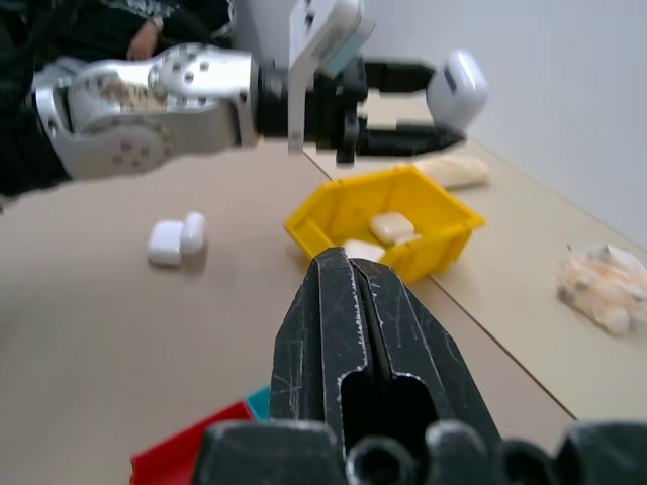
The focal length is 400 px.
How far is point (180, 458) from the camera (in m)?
0.243
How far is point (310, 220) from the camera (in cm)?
39.6
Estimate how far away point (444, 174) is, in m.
0.573
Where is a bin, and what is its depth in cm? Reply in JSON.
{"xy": [425, 248], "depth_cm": 36.4}
